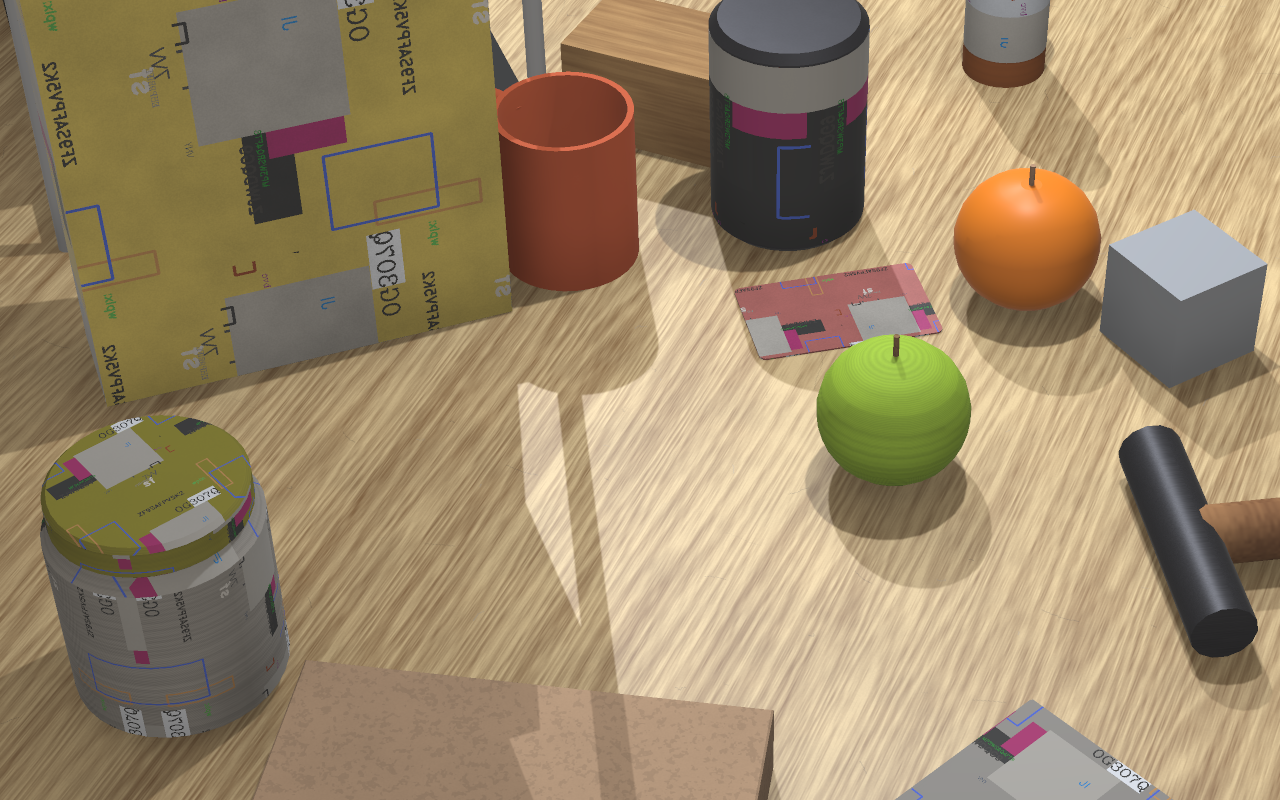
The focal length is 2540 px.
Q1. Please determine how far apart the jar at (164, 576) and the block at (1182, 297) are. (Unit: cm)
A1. about 45.3 centimetres

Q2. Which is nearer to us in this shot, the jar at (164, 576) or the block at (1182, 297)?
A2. the jar

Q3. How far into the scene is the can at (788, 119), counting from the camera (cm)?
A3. about 115.7 centimetres

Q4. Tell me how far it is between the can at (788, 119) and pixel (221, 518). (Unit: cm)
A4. about 36.1 centimetres

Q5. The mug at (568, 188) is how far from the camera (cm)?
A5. about 115.4 centimetres

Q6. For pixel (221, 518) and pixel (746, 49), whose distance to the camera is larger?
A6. pixel (746, 49)

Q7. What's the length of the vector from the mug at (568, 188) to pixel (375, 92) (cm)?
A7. about 11.3 centimetres

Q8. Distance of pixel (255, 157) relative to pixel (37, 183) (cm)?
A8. about 23.6 centimetres

